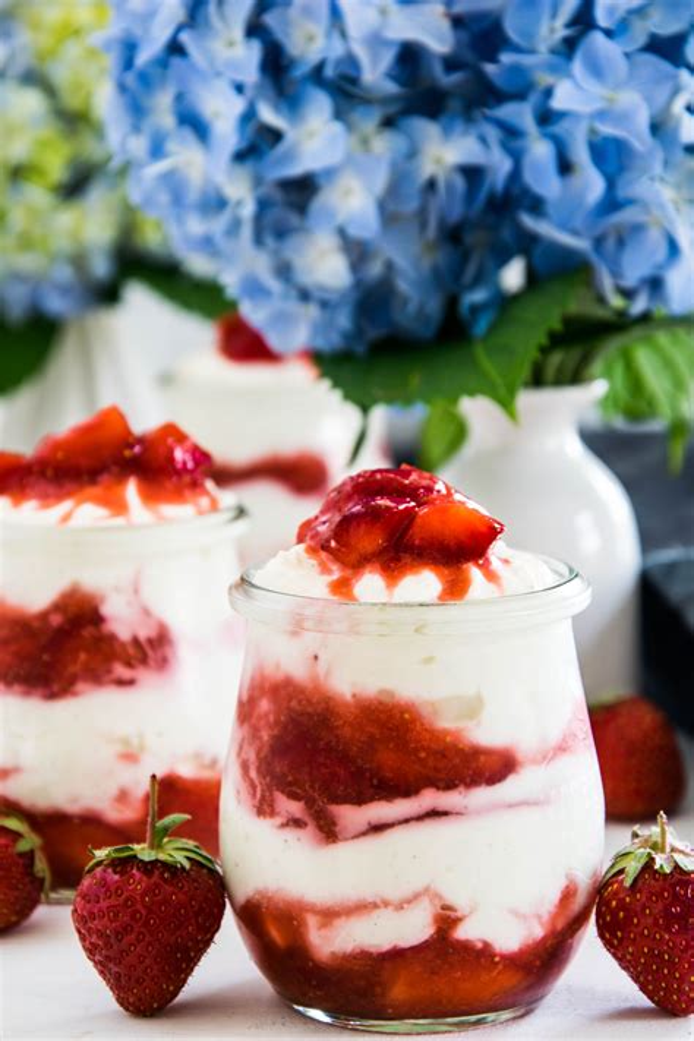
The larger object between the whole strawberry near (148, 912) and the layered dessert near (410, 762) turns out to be the layered dessert.
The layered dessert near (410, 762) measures 2.8 in across.
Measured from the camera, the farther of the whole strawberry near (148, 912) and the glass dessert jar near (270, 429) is the glass dessert jar.
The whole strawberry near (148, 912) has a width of 1.1 in.
